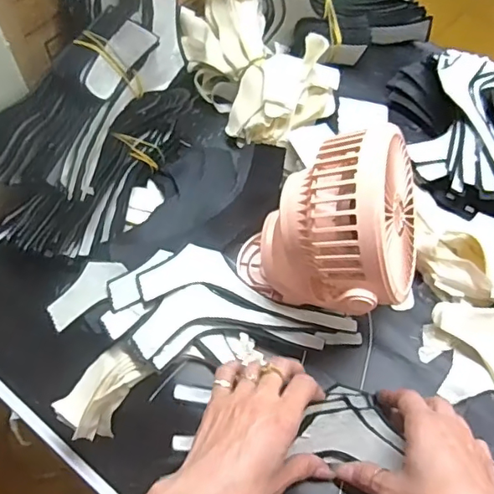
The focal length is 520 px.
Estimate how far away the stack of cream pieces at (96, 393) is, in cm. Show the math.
Endpoints: (147, 365), (72, 439)
True span ≈ 9.4 cm
Apparent span = sqrt((147 - 72)^2 + (439 - 365)^2) = 105 px
Distance from the camera = focal length * true span / apparent span = 520 * 9.4 / 105 = 46.6 cm
